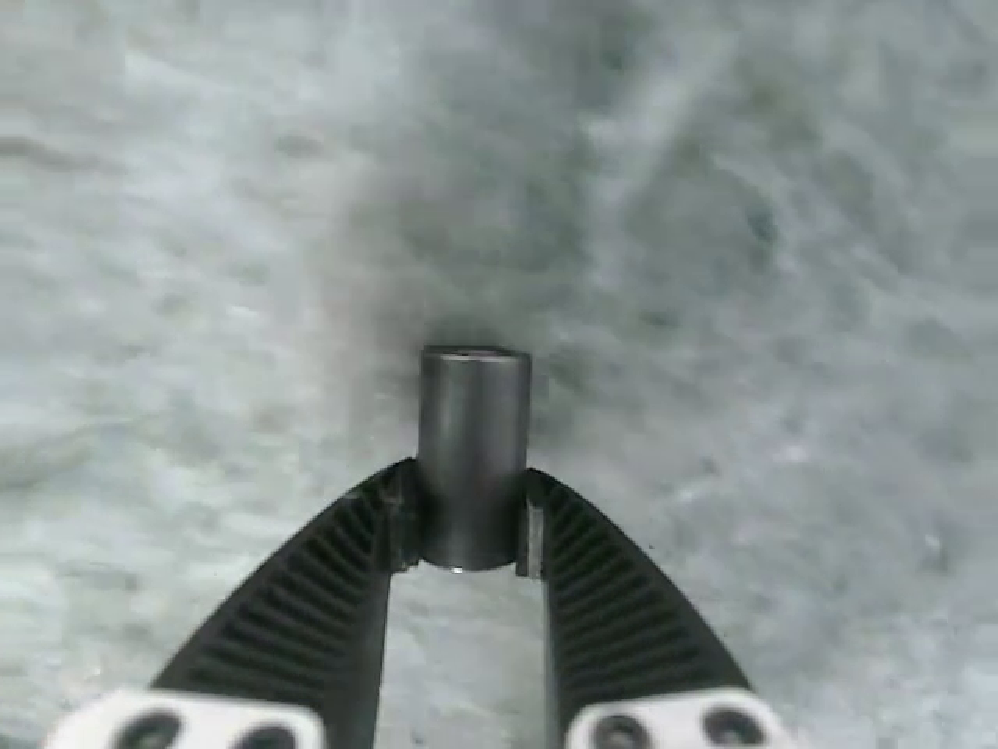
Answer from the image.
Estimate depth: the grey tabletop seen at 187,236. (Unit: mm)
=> 122 millimetres
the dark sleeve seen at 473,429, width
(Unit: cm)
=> 1.8 centimetres
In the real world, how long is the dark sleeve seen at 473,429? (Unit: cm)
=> 3.6 centimetres
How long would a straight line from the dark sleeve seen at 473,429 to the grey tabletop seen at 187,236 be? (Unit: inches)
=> 2.4 inches
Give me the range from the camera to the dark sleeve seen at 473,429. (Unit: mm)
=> 114 millimetres
